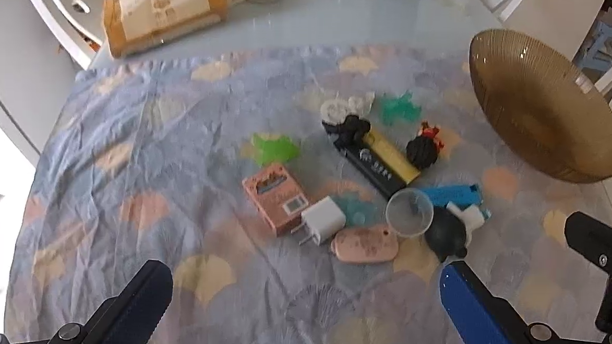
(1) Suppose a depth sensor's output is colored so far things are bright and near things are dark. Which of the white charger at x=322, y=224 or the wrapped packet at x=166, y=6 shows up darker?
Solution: the white charger
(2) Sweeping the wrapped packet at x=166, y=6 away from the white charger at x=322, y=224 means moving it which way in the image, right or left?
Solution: left
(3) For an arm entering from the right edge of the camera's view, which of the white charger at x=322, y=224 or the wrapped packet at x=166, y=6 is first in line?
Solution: the white charger
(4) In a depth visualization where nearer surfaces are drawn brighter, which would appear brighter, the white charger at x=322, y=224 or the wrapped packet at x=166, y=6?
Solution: the white charger
